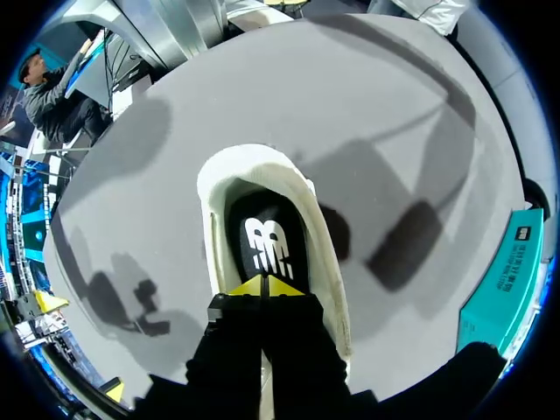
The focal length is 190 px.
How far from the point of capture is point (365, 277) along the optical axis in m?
0.18

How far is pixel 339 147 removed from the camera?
7.44 inches

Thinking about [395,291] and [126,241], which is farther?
[126,241]

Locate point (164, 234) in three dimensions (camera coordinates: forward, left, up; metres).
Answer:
(0.196, 0.133, -0.030)

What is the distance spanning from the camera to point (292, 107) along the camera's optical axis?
194mm

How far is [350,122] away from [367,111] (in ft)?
0.11

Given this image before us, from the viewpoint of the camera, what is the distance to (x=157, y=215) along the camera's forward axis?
198 mm

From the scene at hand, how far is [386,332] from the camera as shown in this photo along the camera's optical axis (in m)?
0.17

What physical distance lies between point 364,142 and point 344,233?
0.11 meters

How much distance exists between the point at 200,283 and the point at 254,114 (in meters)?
0.21

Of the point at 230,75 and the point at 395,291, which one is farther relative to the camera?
the point at 230,75

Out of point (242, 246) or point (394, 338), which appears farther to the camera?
point (394, 338)

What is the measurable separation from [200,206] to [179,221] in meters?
0.03

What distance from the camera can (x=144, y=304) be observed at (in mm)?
194

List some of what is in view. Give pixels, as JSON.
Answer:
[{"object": "shoe", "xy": [210, 227]}, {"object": "black insole", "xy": [262, 232]}]

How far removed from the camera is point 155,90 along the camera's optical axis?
8.18 inches

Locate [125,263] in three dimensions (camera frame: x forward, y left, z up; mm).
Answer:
(198, 218, -80)

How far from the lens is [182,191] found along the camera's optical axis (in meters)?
0.20
